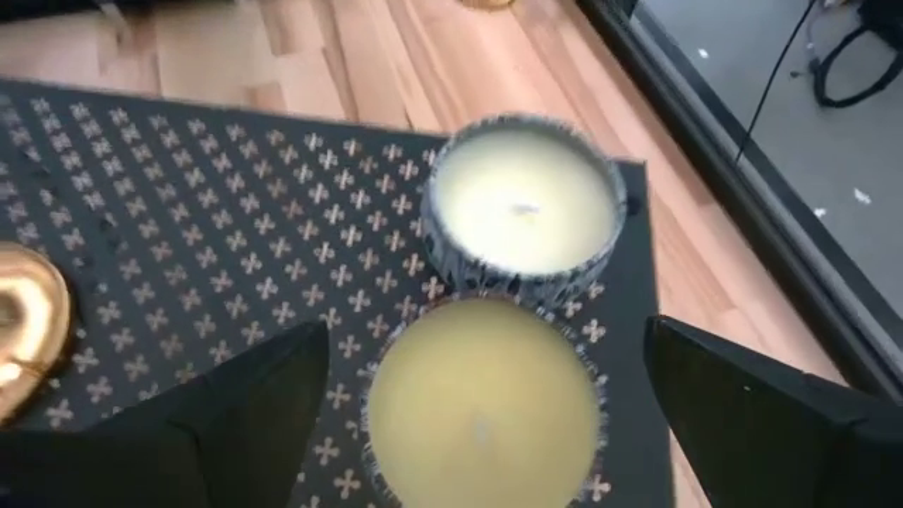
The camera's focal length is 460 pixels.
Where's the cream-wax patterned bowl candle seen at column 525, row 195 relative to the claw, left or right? The lateral correction needed for the cream-wax patterned bowl candle seen at column 525, row 195 is to the right.
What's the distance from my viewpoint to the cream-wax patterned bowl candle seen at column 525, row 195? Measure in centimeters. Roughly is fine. The cream-wax patterned bowl candle seen at column 525, row 195 is at a depth of 14 cm.
